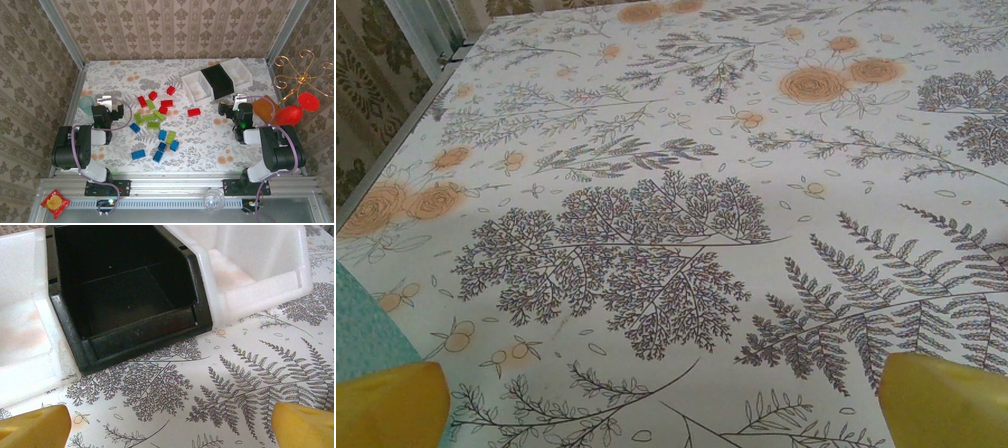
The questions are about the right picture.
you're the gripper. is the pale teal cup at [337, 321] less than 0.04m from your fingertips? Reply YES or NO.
NO.
